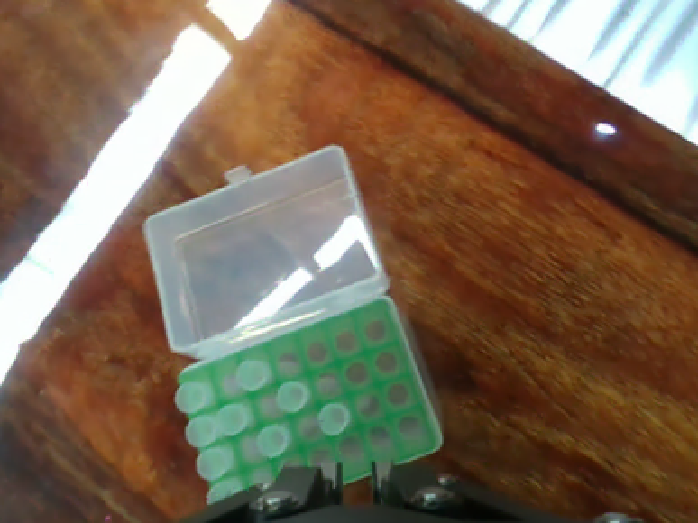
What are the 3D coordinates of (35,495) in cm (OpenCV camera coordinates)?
(-22.5, 16.8, 59.7)

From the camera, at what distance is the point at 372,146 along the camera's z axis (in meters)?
0.579

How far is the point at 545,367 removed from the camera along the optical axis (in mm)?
546

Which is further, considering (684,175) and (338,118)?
(338,118)

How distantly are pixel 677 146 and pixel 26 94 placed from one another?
0.475 meters

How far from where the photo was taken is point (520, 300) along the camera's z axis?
55.3cm

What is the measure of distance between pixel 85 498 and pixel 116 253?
0.176 m

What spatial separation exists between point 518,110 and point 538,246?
0.314 ft

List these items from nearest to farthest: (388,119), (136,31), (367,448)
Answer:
(367,448)
(388,119)
(136,31)

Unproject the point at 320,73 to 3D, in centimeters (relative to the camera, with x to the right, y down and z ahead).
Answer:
(-2.1, -13.7, 58.9)

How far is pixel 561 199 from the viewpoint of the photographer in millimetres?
554

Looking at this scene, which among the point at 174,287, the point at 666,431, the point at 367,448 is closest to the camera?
the point at 367,448

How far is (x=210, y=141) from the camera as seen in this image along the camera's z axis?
599 mm

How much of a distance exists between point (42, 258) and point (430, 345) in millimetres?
294

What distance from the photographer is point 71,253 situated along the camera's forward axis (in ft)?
1.997

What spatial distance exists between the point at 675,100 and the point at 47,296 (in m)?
0.468

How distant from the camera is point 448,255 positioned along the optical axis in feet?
1.848

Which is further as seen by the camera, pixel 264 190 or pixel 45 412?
pixel 45 412

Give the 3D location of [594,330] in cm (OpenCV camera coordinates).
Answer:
(16.4, 4.7, 54.3)

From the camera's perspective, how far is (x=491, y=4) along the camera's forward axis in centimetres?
57.4

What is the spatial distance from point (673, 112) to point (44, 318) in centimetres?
47.0

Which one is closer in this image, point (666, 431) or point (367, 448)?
point (367, 448)

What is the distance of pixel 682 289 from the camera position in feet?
1.759
